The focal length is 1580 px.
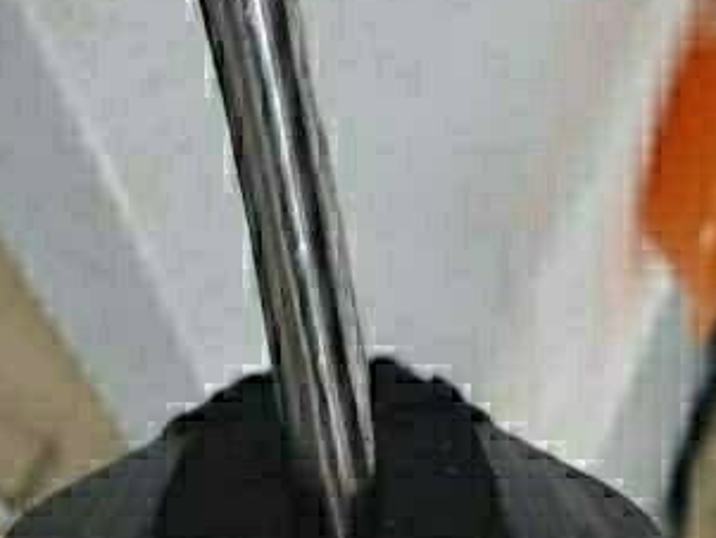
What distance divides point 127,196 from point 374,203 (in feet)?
0.42

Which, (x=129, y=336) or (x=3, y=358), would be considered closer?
(x=129, y=336)

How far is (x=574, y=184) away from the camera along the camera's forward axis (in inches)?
23.53

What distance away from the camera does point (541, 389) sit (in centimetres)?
64.9

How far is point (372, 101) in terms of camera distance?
38.6 centimetres

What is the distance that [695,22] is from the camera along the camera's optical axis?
0.71 metres

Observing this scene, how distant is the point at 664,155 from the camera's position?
2.276 feet

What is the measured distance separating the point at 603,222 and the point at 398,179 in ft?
0.84

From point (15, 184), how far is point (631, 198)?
44.0 centimetres

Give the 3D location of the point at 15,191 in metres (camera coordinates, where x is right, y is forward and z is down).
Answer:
(-0.065, 0.299, -0.015)

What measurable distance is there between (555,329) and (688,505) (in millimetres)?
684

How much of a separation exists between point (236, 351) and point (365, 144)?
0.07 m

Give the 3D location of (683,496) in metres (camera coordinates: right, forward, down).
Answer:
(0.266, 1.282, 0.186)

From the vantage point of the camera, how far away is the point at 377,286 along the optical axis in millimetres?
427

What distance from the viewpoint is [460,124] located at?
1.489 ft

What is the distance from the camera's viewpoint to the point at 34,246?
317mm

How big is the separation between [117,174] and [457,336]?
24.4cm

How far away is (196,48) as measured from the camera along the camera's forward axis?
0.971 feet

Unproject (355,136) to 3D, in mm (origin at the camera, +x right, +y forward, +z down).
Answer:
(-1, 383, -32)
